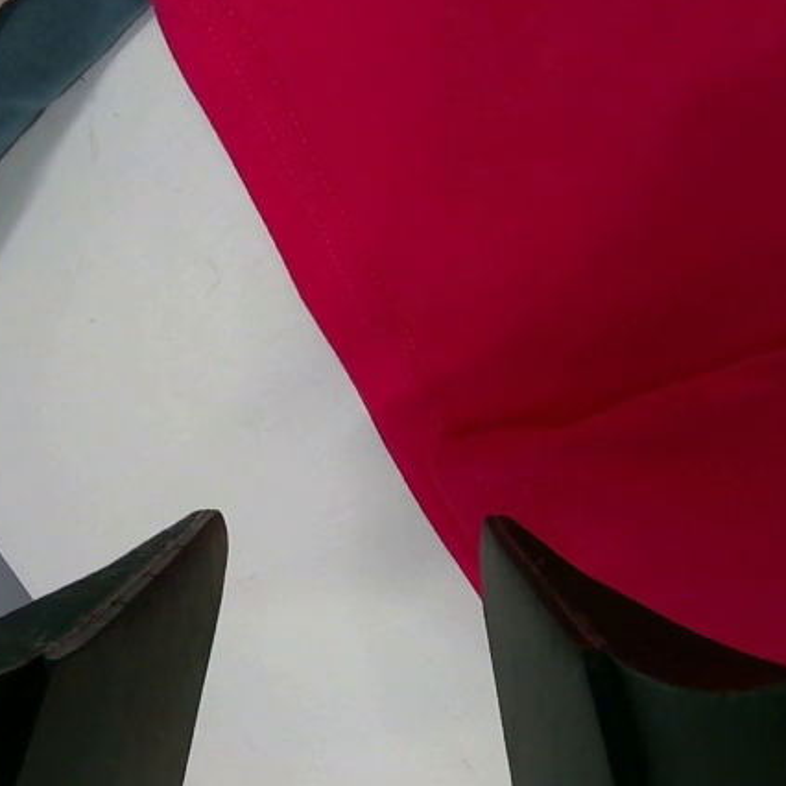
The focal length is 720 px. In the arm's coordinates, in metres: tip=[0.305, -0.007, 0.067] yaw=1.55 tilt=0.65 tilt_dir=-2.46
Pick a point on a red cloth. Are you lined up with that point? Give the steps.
Red cloth: pixel (630, 251)
Where the gripper would land if it went straight down: (443, 438)
Gap right in the image ~ 0.042 m
Gap up in the image ~ 0.052 m
Image right, in the arm's axes = (cos(yaw), sin(yaw)) = (cos(1.55), sin(1.55)) = (0.021, 1.000)
Image up, in the arm's axes = (-sin(yaw), cos(yaw)) = (-1.000, 0.021)
Move = gap right * image right + gap up * image up = 0.042 * (0.021, 1.000) + 0.052 * (-1.000, 0.021) = (-0.051, 0.043) m
Target = tip + move = (0.305, -0.007) + (-0.051, 0.043) = (0.254, 0.036) m
Length of the move = sqrt((-0.051)**2 + 0.043**2) = 0.067 m
Lined up (within 0.02 m)? 0.067 >= 0.02, so no
